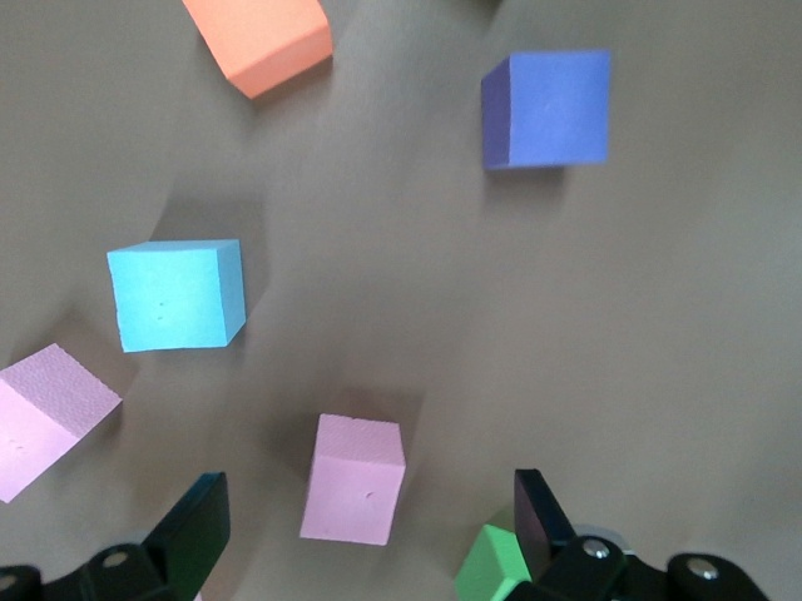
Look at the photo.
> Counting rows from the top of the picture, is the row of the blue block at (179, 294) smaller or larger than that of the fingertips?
smaller
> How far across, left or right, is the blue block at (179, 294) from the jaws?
left by 11.8 centimeters
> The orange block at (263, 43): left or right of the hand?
left
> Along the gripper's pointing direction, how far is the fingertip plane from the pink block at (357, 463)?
14.1 centimeters
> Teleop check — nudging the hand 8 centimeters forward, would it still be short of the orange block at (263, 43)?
yes
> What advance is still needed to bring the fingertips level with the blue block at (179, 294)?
12.3 centimeters
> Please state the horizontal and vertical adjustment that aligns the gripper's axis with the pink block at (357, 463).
left by 1.7 centimeters, down by 6.0 centimeters
